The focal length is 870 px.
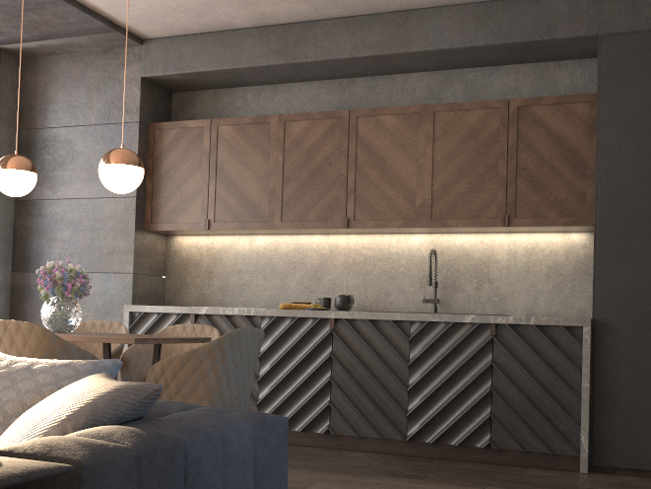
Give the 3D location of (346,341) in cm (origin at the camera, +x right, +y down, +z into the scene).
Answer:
(14, 67, 600)

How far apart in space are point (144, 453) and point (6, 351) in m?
2.01

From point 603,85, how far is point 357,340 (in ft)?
7.48

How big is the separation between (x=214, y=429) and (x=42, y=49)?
5560mm

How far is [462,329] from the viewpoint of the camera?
5747 millimetres

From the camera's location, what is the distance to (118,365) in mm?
2763

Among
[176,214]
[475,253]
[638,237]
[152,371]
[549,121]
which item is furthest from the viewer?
[176,214]

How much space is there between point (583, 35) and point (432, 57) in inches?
40.4

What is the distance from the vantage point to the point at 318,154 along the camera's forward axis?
645 centimetres

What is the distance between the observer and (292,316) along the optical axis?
625 cm

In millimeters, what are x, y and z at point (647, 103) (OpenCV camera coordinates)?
(1984, -867, 5550)

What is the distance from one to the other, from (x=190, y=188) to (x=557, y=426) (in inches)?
128

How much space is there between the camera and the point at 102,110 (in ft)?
22.9

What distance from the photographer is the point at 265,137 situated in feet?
21.7

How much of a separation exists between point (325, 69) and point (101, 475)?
16.9 ft

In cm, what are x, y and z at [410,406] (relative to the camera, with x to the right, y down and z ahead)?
(57, 109, 581)

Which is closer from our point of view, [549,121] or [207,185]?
[549,121]

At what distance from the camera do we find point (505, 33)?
19.4 feet

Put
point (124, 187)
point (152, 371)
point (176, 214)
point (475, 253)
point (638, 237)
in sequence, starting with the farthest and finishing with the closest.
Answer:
point (176, 214), point (475, 253), point (638, 237), point (124, 187), point (152, 371)

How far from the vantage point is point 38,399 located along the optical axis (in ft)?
8.52

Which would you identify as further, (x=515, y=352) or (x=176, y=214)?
(x=176, y=214)

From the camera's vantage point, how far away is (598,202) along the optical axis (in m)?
5.59
